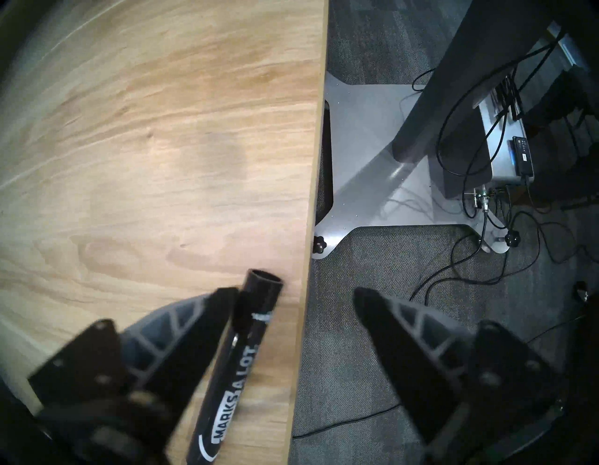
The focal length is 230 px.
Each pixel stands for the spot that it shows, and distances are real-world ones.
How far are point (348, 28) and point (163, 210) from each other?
1268 mm

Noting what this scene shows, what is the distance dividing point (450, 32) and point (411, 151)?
2.787 ft

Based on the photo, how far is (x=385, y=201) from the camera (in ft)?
2.51

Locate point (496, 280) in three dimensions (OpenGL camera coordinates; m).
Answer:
(0.776, -0.194, -0.778)

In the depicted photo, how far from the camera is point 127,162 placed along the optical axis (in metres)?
0.14

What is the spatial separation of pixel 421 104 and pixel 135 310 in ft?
2.19

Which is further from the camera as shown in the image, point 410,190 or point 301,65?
point 410,190

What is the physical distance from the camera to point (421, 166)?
763mm

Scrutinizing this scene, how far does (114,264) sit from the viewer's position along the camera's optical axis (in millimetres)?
132

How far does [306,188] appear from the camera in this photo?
0.12 metres

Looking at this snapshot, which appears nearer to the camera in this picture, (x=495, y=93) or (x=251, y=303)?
(x=251, y=303)

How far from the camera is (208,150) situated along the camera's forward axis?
0.13 meters

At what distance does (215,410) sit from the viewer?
10.1 cm

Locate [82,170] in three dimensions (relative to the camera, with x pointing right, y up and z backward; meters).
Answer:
(-0.162, 0.045, -0.142)

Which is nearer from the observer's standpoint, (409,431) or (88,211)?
(88,211)

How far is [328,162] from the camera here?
84.0 cm

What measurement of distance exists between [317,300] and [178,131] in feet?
2.61
